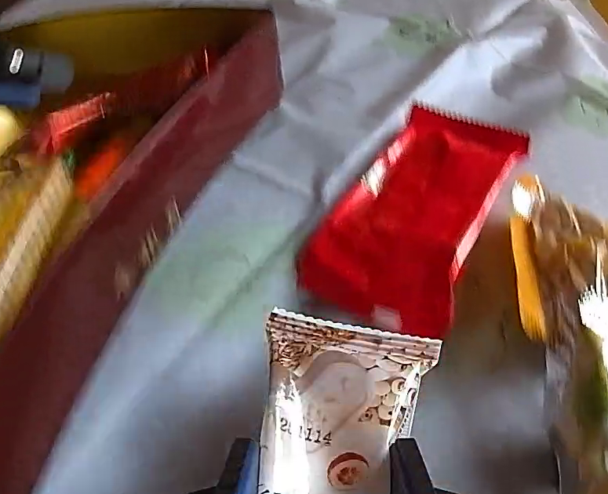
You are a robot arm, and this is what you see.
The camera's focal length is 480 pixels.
1. Give me the depth of pixel (254, 415).
1. 232 mm
2. 152 mm
3. 99 mm
2
2. Which one is less deep in the scene, pixel (372, 279) or pixel (484, 0)?
1. pixel (484, 0)
2. pixel (372, 279)
2
3. how far away is pixel (511, 23) from the camera in this shot
1. 148 mm
2. 1166 mm
3. 586 mm
4. 295 mm
4
4. Does pixel (198, 138) lie farther from the camera than pixel (509, 453)?
1. No
2. Yes
2
